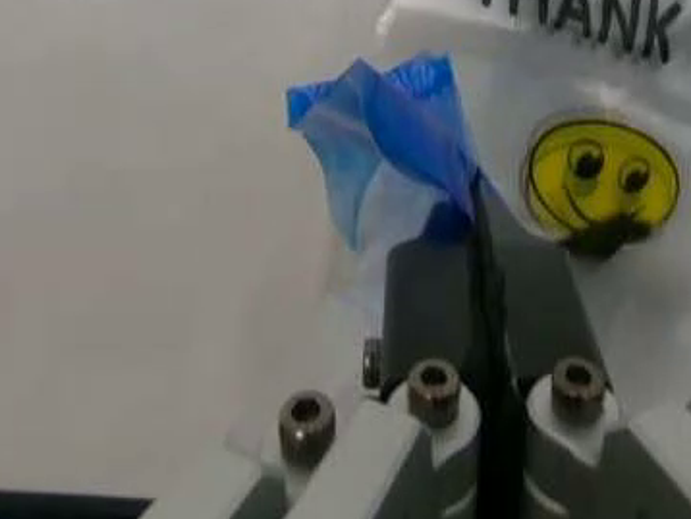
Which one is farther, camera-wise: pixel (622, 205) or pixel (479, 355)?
pixel (622, 205)
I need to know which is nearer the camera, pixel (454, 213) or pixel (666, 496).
pixel (666, 496)
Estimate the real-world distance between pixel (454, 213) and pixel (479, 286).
~2.0 cm
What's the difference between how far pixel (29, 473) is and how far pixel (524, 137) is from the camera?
~14.3 cm
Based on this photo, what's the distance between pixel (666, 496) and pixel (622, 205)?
~36.2 cm
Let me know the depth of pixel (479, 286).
~10.9 cm
